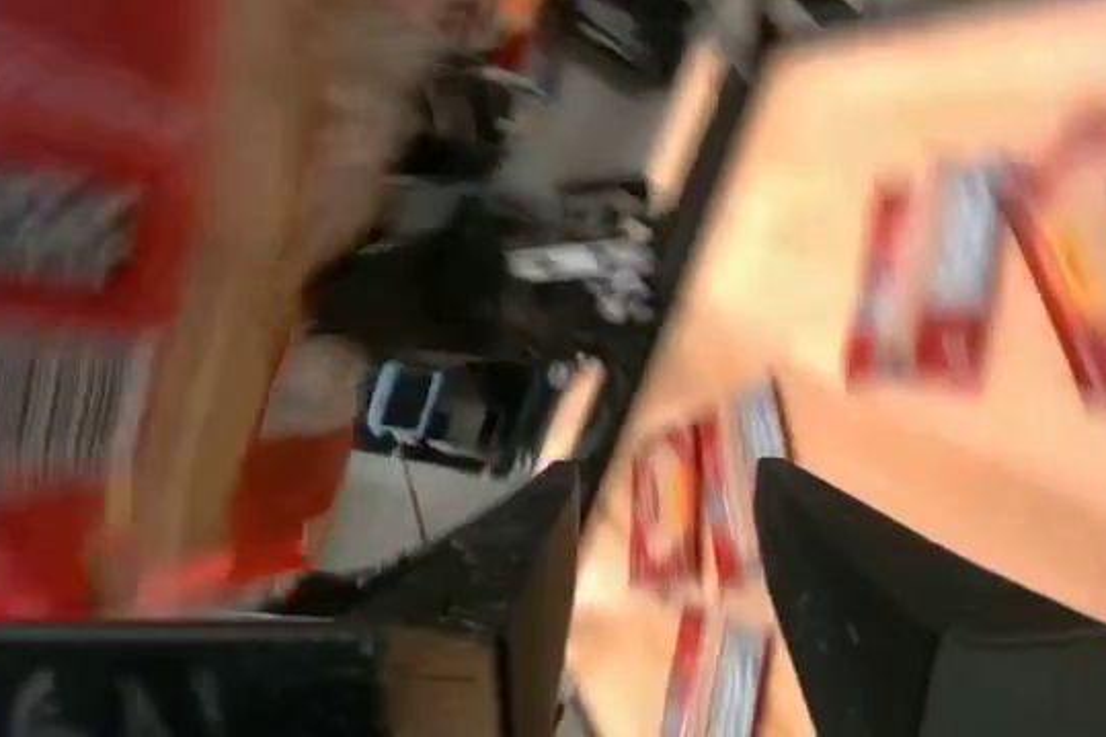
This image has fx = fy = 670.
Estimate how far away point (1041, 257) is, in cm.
39.2
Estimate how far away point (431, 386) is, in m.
2.749
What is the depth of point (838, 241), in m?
0.557
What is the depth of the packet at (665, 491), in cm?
64.9
